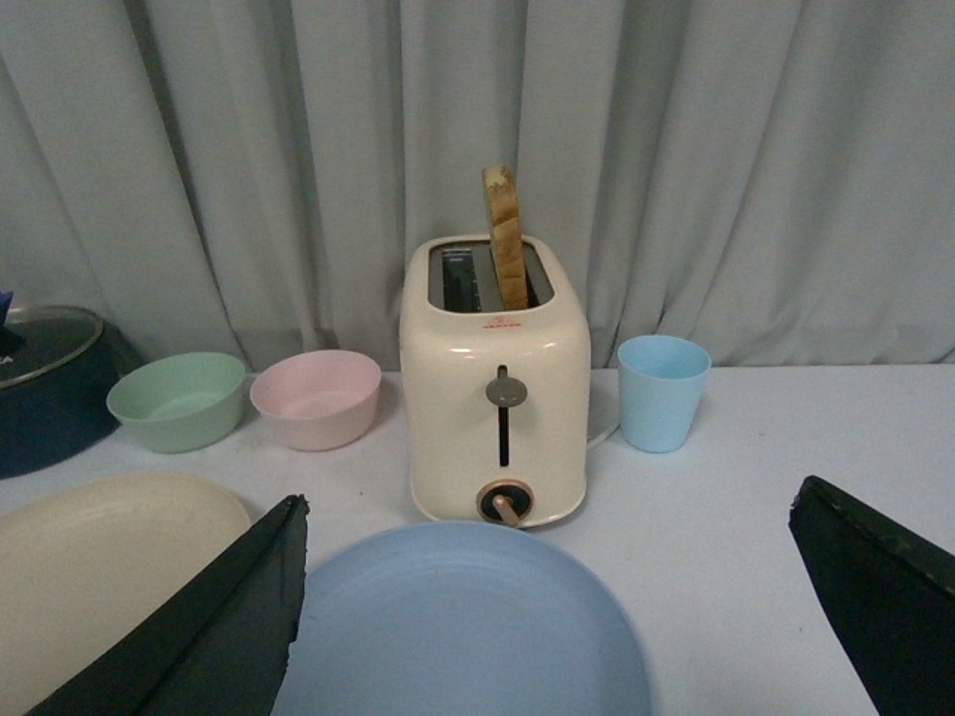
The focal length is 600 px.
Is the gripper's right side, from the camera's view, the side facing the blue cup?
yes
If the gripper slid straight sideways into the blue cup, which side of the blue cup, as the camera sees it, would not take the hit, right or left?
right
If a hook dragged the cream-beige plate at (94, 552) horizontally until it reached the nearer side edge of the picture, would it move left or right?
left
